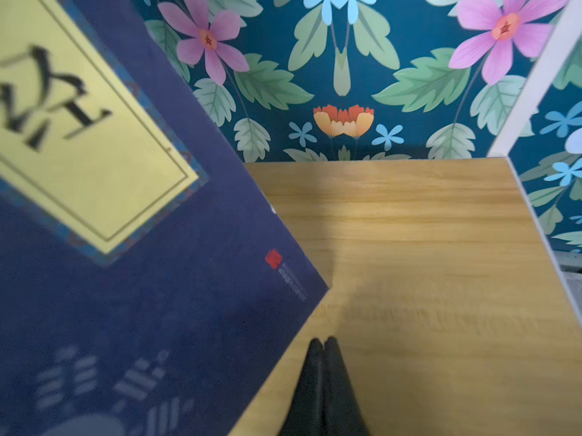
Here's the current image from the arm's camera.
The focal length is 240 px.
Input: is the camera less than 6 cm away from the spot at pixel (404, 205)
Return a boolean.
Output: False
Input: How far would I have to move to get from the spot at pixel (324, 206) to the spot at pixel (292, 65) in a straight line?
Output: Approximately 0.143 m
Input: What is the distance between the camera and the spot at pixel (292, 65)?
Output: Approximately 0.220 m
